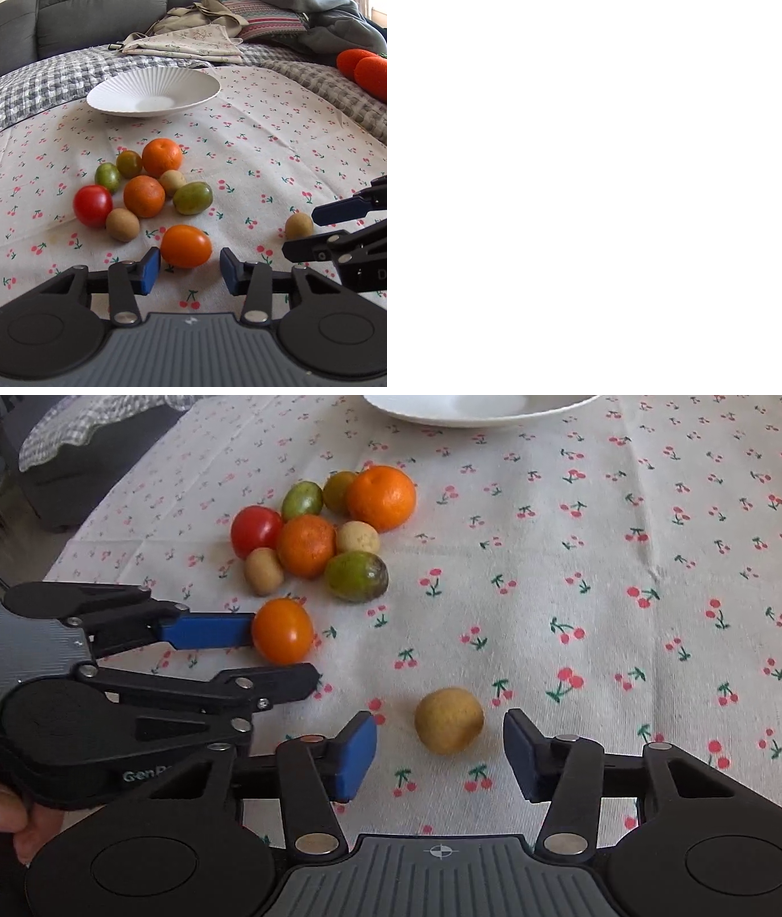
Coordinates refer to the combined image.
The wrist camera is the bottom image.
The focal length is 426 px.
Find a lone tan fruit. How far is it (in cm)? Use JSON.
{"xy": [448, 719], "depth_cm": 15.9}
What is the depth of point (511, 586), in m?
0.217
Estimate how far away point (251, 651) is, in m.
0.218
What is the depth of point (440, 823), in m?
0.152
